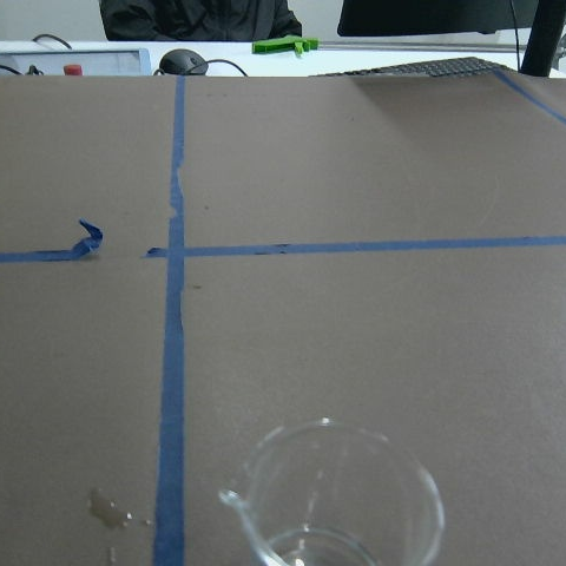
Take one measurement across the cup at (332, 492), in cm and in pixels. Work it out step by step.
Physical span ≈ 8.2 cm
Edges: (219, 492), (438, 492)
Apparent span = 438 − 219 = 219 px
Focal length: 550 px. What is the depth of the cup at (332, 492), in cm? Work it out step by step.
Distance = focal length × physical span / apparent span = 550 × 8.2 / 219 = 20.6 cm
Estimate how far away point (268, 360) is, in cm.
26.0
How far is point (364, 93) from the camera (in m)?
0.629
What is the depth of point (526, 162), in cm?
47.5
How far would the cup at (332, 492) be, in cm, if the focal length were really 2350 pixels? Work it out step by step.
Distance = focal length × physical span / apparent span = 2350 × 8.2 / 219 = 88.0 cm
